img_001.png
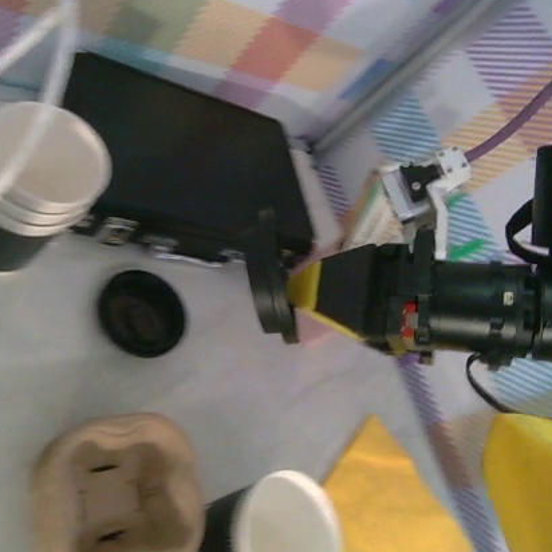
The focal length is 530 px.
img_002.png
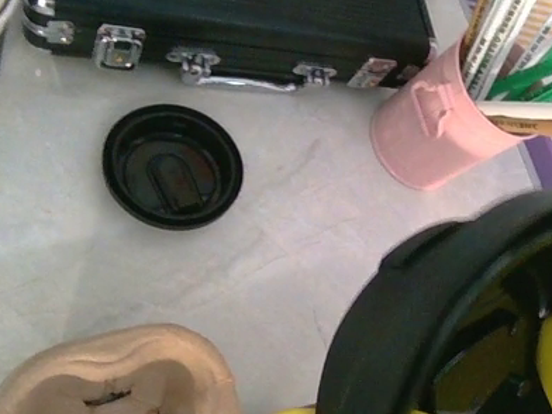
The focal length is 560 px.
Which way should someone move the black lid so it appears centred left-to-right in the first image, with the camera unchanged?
right
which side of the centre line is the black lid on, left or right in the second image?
left
